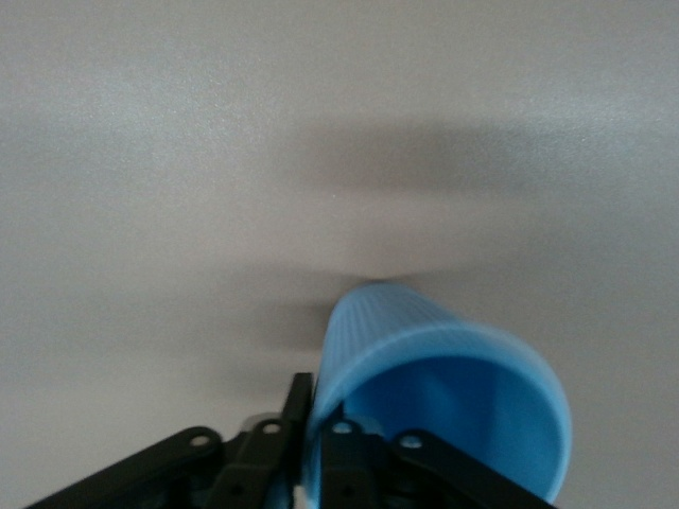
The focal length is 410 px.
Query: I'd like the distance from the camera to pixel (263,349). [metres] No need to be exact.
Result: 0.22
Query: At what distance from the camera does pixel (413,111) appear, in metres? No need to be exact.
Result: 0.19
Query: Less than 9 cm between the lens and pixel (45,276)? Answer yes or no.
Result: no
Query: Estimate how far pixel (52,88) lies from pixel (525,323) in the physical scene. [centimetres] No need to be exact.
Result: 26
